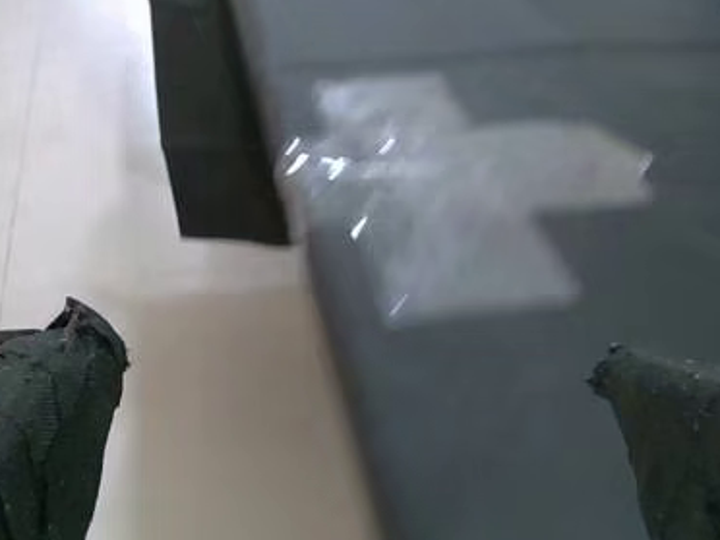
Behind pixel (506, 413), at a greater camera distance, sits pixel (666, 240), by 67 millimeters.
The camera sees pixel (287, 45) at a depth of 423 millimeters.
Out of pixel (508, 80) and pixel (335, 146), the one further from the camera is pixel (508, 80).
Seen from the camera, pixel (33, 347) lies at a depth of 86 millimeters.
